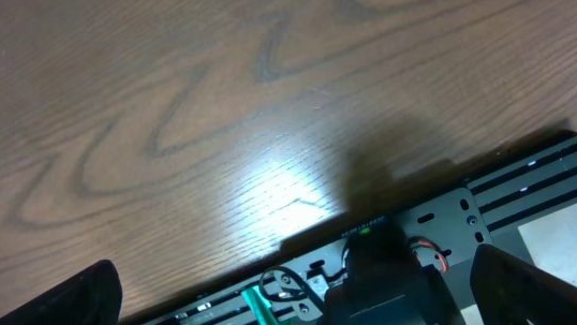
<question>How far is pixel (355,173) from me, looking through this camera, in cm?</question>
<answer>34.3 centimetres, roughly.</answer>
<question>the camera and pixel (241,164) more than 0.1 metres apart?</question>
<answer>yes</answer>
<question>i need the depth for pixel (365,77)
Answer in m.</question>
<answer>Somewhere near 0.320 metres.</answer>
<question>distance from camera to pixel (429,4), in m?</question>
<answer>Roughly 0.300 metres from the viewpoint.</answer>
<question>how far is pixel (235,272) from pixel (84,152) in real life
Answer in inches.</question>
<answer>roughly 8.1 inches</answer>
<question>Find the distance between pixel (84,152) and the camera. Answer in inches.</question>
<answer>Somewhere near 14.4 inches.</answer>
